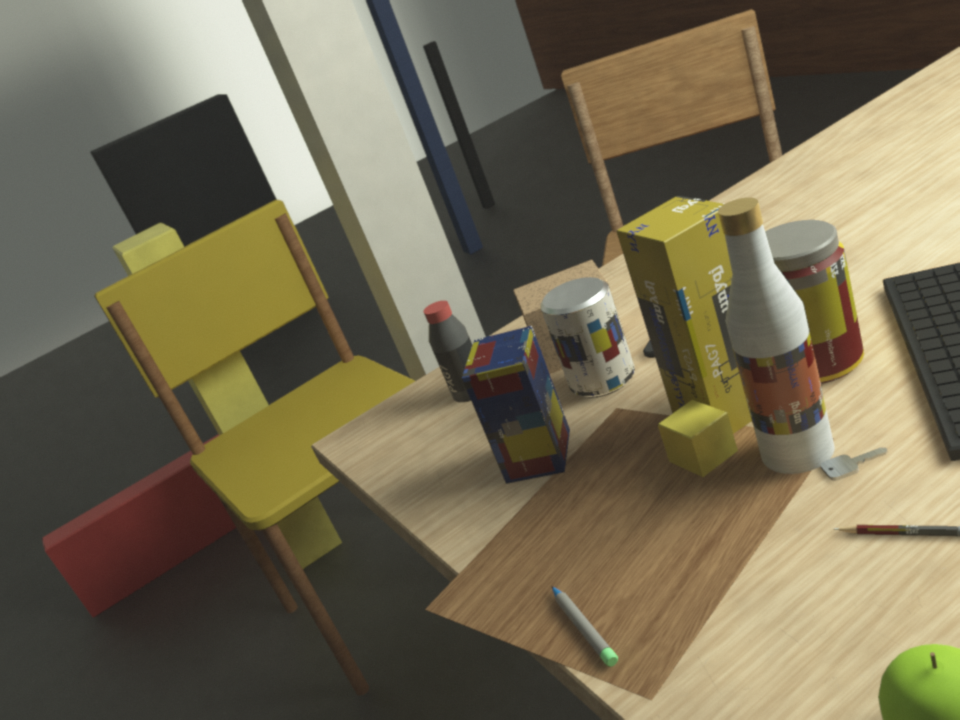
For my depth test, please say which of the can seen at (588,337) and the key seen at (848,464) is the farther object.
My answer is the can.

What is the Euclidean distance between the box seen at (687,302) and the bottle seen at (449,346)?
Somewhere around 33.8 cm.

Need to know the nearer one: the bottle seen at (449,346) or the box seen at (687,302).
The box, by the look of it.

